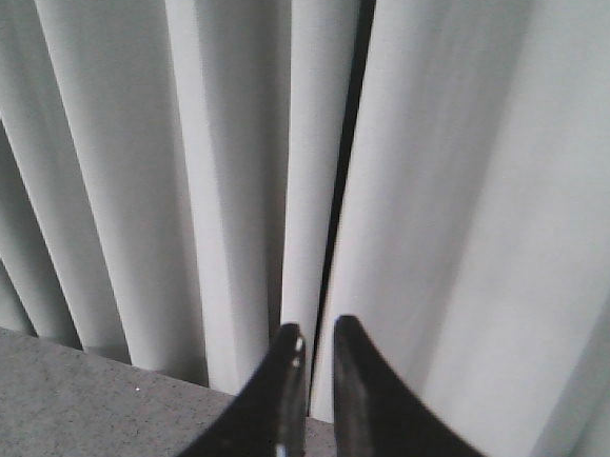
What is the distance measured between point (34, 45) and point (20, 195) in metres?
0.198

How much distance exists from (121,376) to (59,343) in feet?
0.390

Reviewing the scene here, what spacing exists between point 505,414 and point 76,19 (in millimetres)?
529

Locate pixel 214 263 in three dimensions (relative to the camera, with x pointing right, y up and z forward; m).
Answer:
(-0.089, -0.035, 0.514)

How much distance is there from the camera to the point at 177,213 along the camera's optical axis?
0.550 m

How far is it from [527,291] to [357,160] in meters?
0.183

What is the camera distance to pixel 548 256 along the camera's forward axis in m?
0.401

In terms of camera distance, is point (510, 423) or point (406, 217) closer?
point (406, 217)

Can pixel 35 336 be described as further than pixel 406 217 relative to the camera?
Yes

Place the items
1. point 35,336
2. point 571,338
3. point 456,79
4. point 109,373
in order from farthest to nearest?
point 35,336 > point 109,373 > point 571,338 > point 456,79

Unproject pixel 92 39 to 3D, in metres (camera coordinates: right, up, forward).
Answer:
(-0.173, 0.154, 0.425)

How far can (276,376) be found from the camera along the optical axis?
0.087 meters

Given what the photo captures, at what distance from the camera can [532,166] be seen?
1.223ft

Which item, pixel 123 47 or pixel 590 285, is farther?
pixel 123 47

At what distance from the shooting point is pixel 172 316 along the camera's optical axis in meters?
0.632

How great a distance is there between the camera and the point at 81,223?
0.598m

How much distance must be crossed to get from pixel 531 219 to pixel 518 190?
0.085 feet

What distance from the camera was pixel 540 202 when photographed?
0.383m

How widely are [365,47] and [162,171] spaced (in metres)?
0.249

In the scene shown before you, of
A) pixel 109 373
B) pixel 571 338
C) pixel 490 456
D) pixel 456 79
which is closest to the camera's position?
pixel 456 79

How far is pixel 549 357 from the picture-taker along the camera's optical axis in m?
0.452

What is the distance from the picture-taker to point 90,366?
0.675 m

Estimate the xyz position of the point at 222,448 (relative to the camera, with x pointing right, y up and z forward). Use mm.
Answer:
(-10, -28, 68)
